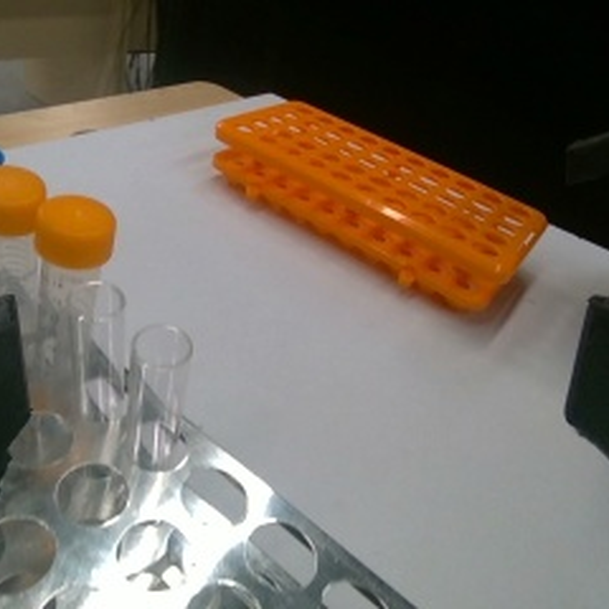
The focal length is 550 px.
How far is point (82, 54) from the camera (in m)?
1.734
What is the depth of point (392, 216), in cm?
37.0
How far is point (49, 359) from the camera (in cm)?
17.0
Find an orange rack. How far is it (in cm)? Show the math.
Pixel: (427, 222)
Opposite edges: (216, 129), (515, 268)
Size in the image = √((515 - 216)² + (268 - 129)²) = 330 px
Physical size ≈ 23.8 cm
Depth = focal length · physical size / size in the image = 550 · 23.8 / 330 = 39.7 cm
